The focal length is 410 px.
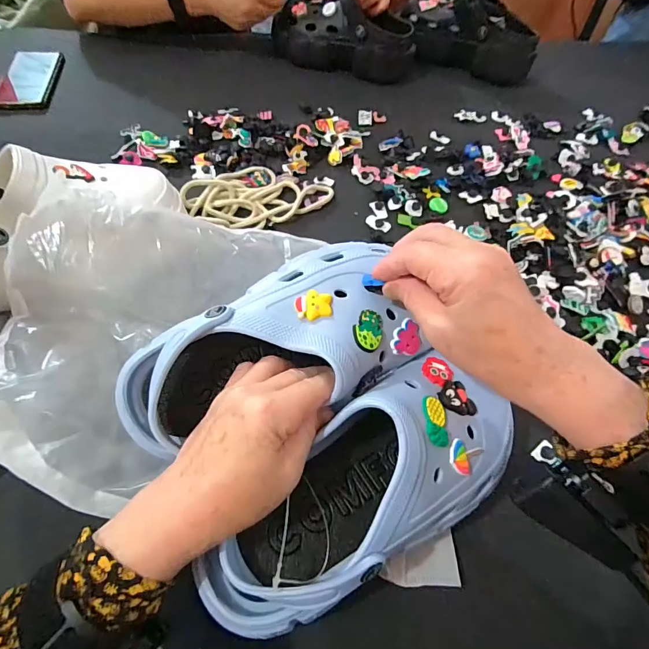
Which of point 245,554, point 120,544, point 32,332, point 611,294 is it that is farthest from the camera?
point 611,294

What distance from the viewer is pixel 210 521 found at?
0.206m

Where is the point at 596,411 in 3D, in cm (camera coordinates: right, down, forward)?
(14.2, 4.6, 22.0)

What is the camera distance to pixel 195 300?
0.411 m

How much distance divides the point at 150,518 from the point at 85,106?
0.641 m

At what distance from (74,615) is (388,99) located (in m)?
0.743

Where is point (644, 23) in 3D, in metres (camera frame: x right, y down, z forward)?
(0.728, -0.686, 0.975)

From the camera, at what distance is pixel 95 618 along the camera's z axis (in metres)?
0.190

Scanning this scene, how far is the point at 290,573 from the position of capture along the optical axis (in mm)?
246

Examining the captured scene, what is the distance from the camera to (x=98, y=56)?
67.7 centimetres

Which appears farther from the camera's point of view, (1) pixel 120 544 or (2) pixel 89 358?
(2) pixel 89 358

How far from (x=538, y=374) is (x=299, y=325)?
145mm

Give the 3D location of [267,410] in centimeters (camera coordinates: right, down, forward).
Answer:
(-3.1, 4.7, 22.1)

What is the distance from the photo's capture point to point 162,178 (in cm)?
40.1

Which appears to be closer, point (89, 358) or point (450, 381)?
point (450, 381)

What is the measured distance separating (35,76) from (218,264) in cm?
51.8

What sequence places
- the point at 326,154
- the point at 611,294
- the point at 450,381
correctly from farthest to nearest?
the point at 326,154
the point at 611,294
the point at 450,381

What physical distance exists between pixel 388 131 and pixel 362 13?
20.2 centimetres

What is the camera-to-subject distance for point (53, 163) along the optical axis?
35.9 cm

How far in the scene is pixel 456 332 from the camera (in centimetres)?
23.8

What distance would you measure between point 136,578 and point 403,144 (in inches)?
23.71

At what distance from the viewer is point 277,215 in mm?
498

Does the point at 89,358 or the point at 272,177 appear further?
the point at 272,177
